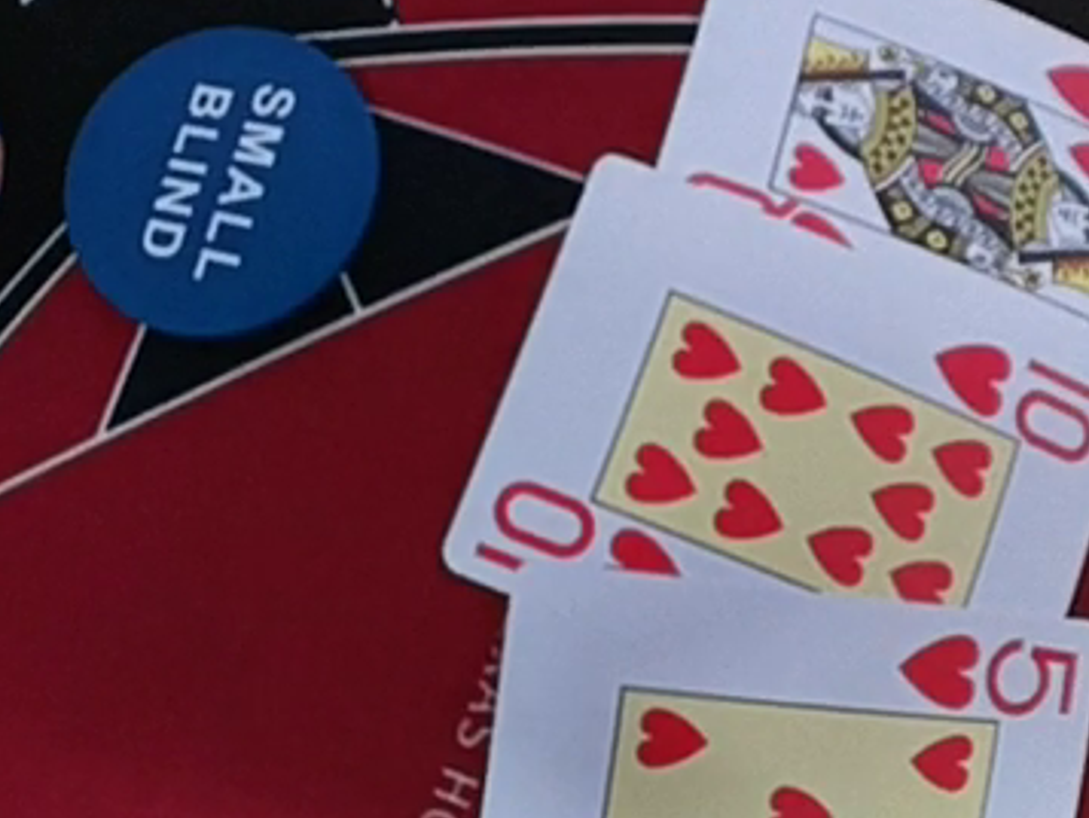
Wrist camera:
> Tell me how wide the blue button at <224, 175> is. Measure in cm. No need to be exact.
5 cm.
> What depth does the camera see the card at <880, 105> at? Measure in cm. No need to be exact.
14 cm.
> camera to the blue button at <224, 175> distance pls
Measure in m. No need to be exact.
0.15 m.
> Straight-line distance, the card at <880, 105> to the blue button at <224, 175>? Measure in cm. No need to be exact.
10 cm.
